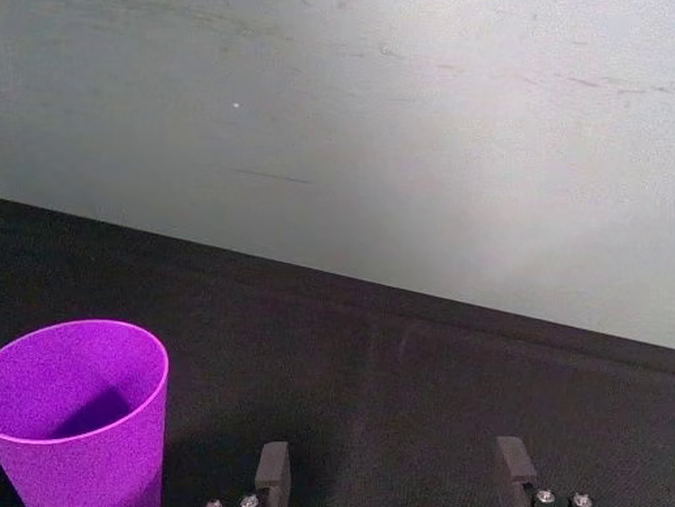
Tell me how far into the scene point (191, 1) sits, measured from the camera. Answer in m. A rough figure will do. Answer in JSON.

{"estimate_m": 0.64}

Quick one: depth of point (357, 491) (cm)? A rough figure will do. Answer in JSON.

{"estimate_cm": 25}

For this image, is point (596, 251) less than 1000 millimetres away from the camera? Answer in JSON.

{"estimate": true}

